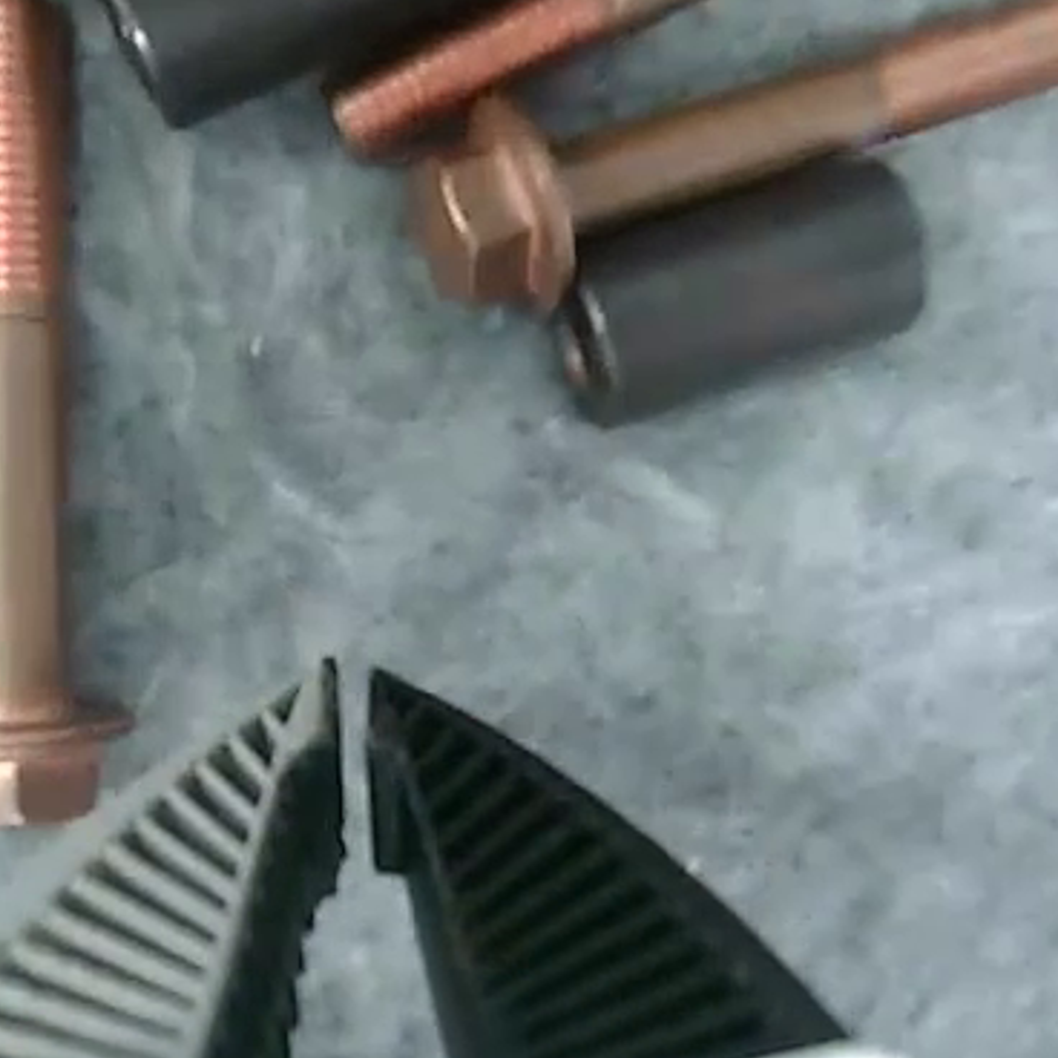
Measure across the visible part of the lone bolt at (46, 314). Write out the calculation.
True span ~ 7.2 cm
Edges: (9, 825), (68, 17)
Span in pixels = sqrt((68 - 9)**2 + (825 - 17)**2) = 810 px
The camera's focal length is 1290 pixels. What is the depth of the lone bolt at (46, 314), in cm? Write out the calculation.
Depth = focal length * true span / span in pixels = 1290 * 7.2 / 810 = 11.5 cm
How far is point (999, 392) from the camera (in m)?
0.129
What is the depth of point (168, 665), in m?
0.123
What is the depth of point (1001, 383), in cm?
12.9
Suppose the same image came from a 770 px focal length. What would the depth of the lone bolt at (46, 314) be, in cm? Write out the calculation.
Depth = focal length * true span / span in pixels = 770 * 7.2 / 810 = 6.8 cm
